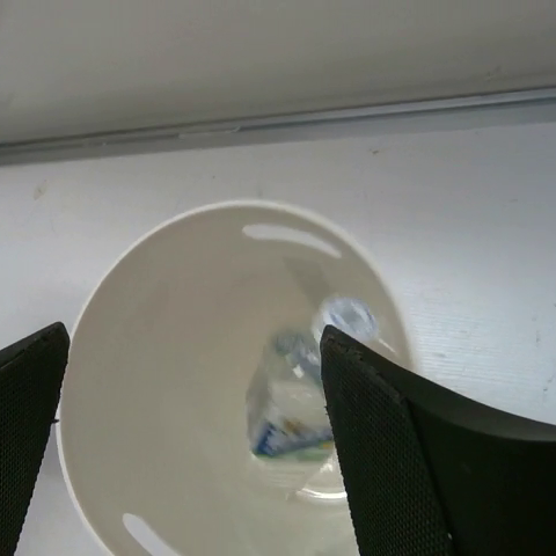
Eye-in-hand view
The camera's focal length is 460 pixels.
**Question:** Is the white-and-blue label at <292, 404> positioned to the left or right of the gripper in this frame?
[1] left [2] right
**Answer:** 2

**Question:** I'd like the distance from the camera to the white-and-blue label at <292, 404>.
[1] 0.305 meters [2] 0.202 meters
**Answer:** 1

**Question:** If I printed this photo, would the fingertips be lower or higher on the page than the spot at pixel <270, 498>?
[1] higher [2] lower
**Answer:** 1

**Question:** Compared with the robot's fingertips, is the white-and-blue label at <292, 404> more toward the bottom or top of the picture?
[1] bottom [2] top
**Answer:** 1

